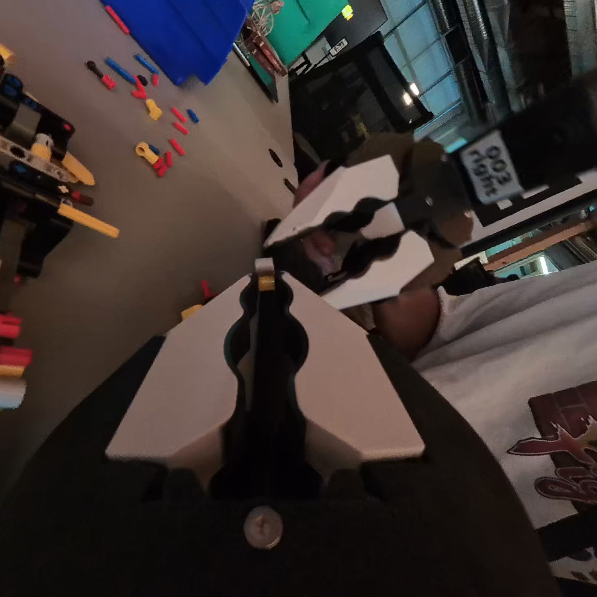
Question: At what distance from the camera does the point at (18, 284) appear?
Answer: About 0.126 meters.

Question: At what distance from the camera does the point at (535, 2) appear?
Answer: About 4.231 meters.

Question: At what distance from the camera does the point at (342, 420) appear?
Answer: About 0.071 meters.

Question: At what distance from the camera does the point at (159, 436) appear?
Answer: About 0.064 meters.

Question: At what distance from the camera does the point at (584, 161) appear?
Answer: About 0.171 meters.

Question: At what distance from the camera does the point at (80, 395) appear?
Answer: About 0.127 meters.

